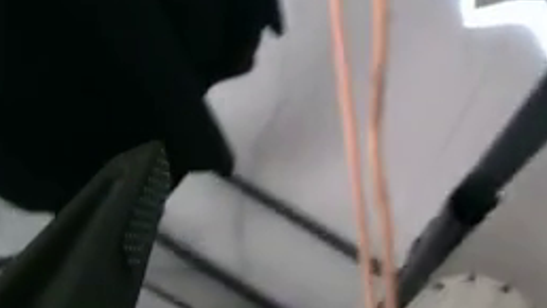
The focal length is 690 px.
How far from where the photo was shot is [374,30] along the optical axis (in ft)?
4.083

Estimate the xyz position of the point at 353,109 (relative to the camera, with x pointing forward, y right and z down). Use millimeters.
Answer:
(1193, 140, -77)

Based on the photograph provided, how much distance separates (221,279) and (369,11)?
21.50 inches

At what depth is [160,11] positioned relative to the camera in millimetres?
580

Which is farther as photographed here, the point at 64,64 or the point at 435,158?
the point at 435,158

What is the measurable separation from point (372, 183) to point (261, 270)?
0.235 m

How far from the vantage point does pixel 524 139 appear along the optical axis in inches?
15.05

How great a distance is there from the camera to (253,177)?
1.176 metres

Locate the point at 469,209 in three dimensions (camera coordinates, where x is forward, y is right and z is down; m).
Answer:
(0.461, 0.135, 0.038)

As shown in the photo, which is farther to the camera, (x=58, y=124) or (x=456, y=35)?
(x=456, y=35)

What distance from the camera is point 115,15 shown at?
0.534 metres

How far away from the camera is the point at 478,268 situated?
1.142m

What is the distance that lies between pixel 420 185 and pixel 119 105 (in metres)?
0.699

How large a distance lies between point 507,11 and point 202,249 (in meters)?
0.707

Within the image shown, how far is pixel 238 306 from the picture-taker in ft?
3.683

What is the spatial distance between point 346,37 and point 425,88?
170 millimetres

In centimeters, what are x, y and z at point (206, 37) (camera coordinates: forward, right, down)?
(67.3, -6.1, -11.1)

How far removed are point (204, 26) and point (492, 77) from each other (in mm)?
739

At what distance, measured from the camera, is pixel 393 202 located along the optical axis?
1167mm

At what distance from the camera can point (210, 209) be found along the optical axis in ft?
3.837
